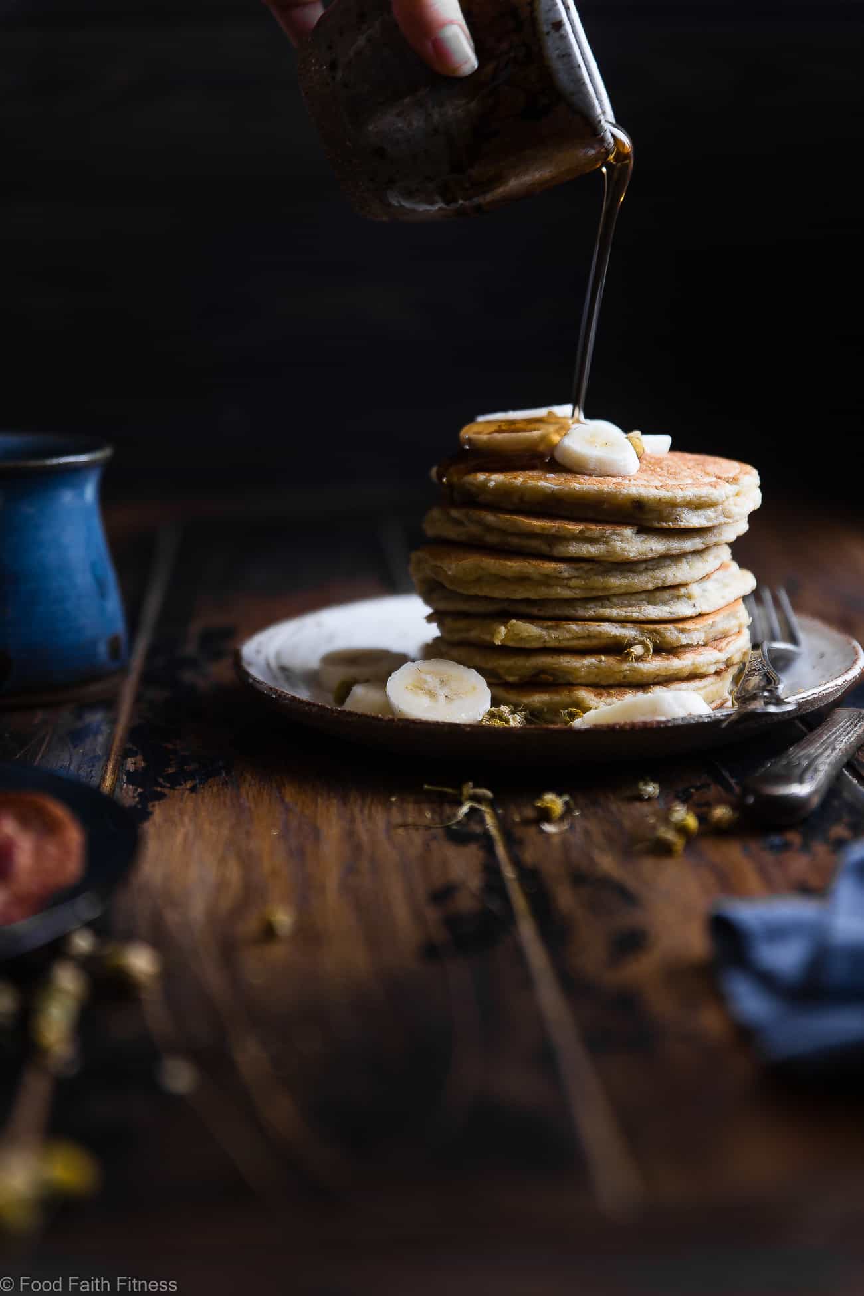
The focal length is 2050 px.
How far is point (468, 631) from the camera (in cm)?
66.7
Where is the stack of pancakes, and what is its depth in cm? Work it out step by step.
Location: (587, 575)
Edges: (411, 563), (753, 586)
Size in pixels = sqrt((753 - 411)**2 + (586 - 563)**2) = 343 px
Physical size ~ 11.0 cm
Distance = focal length * physical size / size in pixels = 2050 * 11.0 / 343 = 65.7 cm
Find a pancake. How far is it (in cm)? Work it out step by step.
Location: (609, 604)
Edges: (431, 607), (754, 589)
Size in pixels = sqrt((754 - 431)**2 + (607 - 589)**2) = 324 px
Physical size ~ 10.5 cm
Distance = focal length * physical size / size in pixels = 2050 * 10.5 / 324 = 66.4 cm
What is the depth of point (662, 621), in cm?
66.2
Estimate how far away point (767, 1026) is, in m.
0.480
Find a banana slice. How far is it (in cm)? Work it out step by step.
Location: (647, 709)
Edges: (573, 722), (705, 701)
Size in pixels = sqrt((705 - 573)**2 + (722 - 701)**2) = 134 px
Physical size ~ 4.0 cm
Distance = focal length * physical size / size in pixels = 2050 * 4.0 / 134 = 61.2 cm
